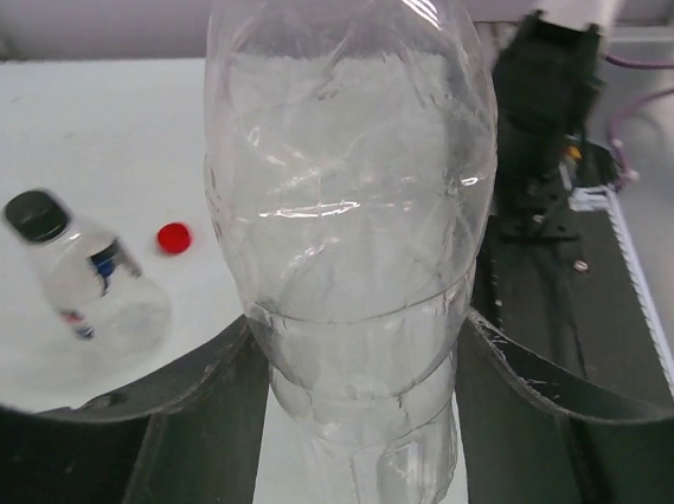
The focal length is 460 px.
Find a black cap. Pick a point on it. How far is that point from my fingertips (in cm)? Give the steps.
Where the fingertips would meet: pixel (364, 312), depth ≈ 14.9 cm
Black cap: pixel (36, 213), depth ≈ 27.0 cm
Forward = object depth − fingertip depth = 27.0 − 14.9 = 12.1 cm
Right of the fingertips ≈ -19.5 cm
Down from the fingertips ≈ -4.4 cm
Straight-line distance = √(forward² + right² + down²) = √(12.1² + (-19.5)² + (-4.4)²) = 23.4 cm
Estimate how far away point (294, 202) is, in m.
0.101
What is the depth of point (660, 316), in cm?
37.5
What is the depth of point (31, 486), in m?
0.044
